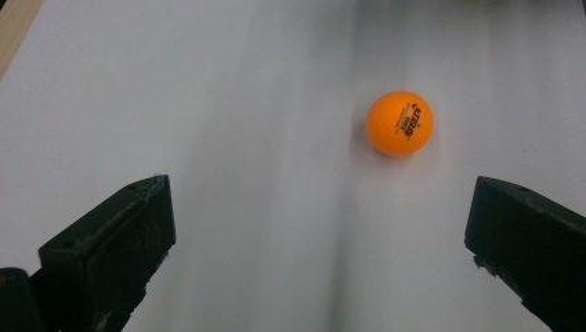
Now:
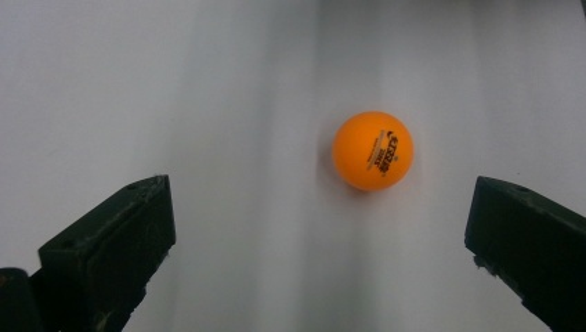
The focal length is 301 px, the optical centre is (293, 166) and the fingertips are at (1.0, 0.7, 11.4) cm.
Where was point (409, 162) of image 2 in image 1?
[430, 131]
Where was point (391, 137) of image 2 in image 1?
[416, 108]
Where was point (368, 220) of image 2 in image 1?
[390, 188]
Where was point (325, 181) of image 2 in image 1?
[357, 152]
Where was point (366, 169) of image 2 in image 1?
[394, 133]
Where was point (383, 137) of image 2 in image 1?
[409, 108]
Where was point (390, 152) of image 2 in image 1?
[414, 120]
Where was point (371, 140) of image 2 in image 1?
[399, 110]
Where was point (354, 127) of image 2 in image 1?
[384, 102]
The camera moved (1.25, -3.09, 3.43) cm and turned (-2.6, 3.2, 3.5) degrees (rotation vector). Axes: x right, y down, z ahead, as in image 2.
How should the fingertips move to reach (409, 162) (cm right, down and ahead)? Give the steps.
In image 1: (430, 131)
Lens distortion: small
With the camera's turn undone = (430, 131) rotated by (2.6, -3.2, -3.5) degrees = (408, 110)
Shift in y = 110 − 162 = -52 px
Pixels from centre = 110 − 166 = -56 px
Depth = (focal length × move down − pixels from centre × move ahead) / shift = (301 × (-3.09) − (-56) × 3.43) / (-52) = (-930.09 − (-192.08)) / (-52) = -738.01 / (-52) = 14.2 cm
Right of the camera = (x − centre x) × depth / focal length = (409 − 293) × 14.2 / 301 = 5.5 cm
Down from the camera = (y − centre y) × depth / focal length = (162 − 166) × 14.2 / 301 = -0.2 cm
From the fingertips = (right, down, depth) − fingertips = (5.5, -0.2, 14.2) − (1.0, 0.7, 11.4) = (4.5, -0.9, 2.8) cm
Is that point where the fingertips would close? no
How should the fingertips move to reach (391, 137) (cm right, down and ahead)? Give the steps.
In image 1: (416, 108)
Lens distortion: small
With the camera's turn undone = (416, 108) rotated by (2.6, -3.2, -3.5) degrees = (394, 88)
Shift in y = 88 − 137 = -49 px
Pixels from centre = 88 − 166 = -78 px
Depth = (focal length × move down − pixels from centre × move ahead) / shift = (301 × (-3.09) − (-78) × 3.43) / (-49) = (-930.09 − (-267.54)) / (-49) = -662.55 / (-49) = 13.5 cm
Right of the camera = (x − centre x) × depth / focal length = (391 − 293) × 13.5 / 301 = 4.4 cm
Down from the camera = (y − centre y) × depth / focal length = (137 − 166) × 13.5 / 301 = -1.3 cm
From the fingertips = (right, down, depth) − fingertips = (4.4, -1.3, 13.5) − (1.0, 0.7, 11.4) = (3.4, -2.0, 2.1) cm
Is that point where the fingertips would close? no
